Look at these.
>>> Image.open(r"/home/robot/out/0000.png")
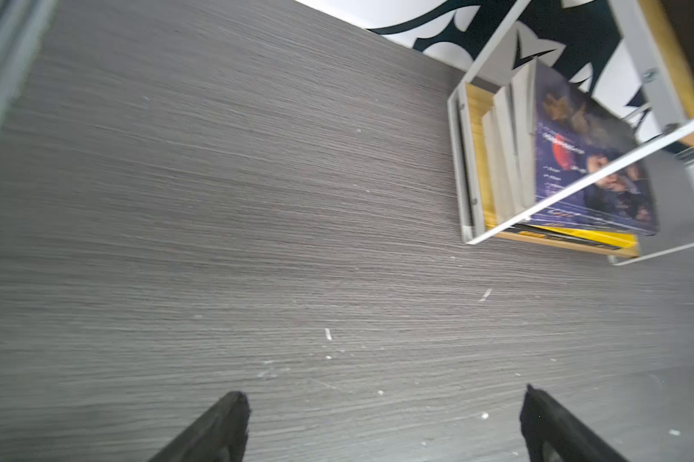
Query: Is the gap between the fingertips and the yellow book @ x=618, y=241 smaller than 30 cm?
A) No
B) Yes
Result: A
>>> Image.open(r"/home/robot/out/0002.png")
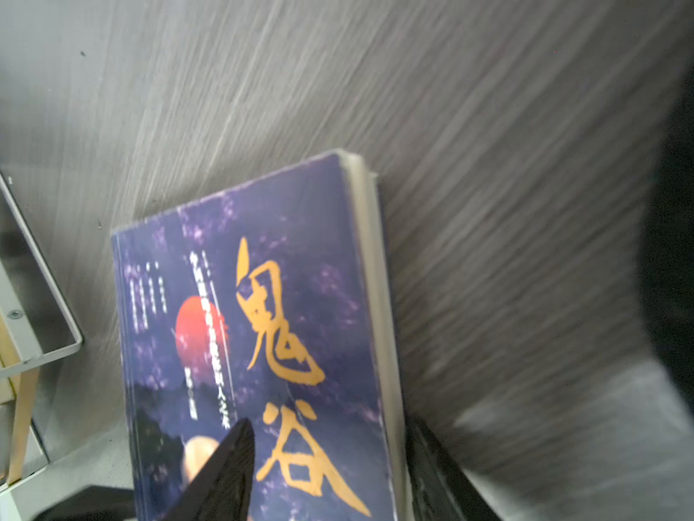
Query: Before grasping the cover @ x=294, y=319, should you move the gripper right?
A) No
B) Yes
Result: A
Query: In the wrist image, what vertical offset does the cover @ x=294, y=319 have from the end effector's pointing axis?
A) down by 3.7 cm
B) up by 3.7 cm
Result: B
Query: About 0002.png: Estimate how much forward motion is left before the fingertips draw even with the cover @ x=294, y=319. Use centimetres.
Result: 0.7 cm
